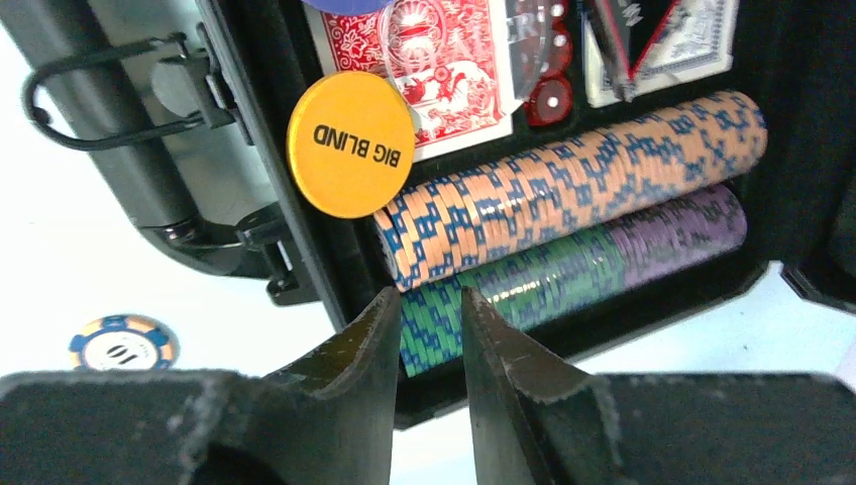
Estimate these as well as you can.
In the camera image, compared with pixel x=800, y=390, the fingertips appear higher.
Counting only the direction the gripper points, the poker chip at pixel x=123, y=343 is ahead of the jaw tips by 0.7 cm.
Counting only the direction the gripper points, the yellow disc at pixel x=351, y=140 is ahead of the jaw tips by 3.4 cm.
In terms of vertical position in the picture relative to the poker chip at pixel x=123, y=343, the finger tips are further up.
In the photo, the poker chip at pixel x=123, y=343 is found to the left of the gripper.
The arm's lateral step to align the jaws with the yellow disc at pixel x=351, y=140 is 2.5 cm to the left.
